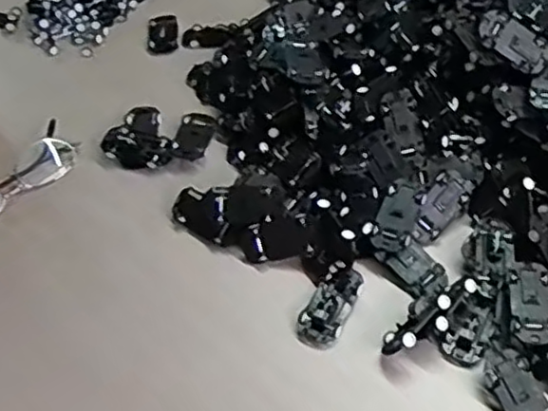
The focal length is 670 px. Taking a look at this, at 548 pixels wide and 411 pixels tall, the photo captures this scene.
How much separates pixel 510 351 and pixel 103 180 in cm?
36.8

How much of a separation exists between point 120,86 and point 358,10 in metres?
0.25

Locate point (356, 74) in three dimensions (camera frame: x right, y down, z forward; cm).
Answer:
(7.0, -11.1, 56.0)

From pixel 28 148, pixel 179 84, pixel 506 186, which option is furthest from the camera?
pixel 179 84

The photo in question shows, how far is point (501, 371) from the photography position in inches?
17.29

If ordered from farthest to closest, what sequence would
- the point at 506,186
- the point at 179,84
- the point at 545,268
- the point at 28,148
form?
the point at 179,84, the point at 28,148, the point at 506,186, the point at 545,268

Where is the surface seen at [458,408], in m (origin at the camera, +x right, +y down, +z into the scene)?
(0.124, 0.136, 0.445)

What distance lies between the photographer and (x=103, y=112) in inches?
26.09

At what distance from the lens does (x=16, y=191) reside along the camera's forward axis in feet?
2.02

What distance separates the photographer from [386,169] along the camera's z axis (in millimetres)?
539

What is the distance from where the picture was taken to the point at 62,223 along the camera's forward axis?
0.59 metres

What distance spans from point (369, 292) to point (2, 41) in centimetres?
50.0

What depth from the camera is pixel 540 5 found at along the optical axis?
1.740 ft

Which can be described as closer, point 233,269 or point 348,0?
point 233,269

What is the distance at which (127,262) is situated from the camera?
1.847ft

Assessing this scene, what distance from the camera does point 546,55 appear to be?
0.52 meters

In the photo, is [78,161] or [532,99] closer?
[532,99]

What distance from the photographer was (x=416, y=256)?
51.0cm

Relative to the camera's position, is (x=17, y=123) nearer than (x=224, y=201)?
No

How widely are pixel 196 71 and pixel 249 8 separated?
0.14 meters

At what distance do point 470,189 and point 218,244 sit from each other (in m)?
0.21

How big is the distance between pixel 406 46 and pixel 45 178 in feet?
1.11

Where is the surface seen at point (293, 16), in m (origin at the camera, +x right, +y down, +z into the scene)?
(0.019, -0.178, 0.628)
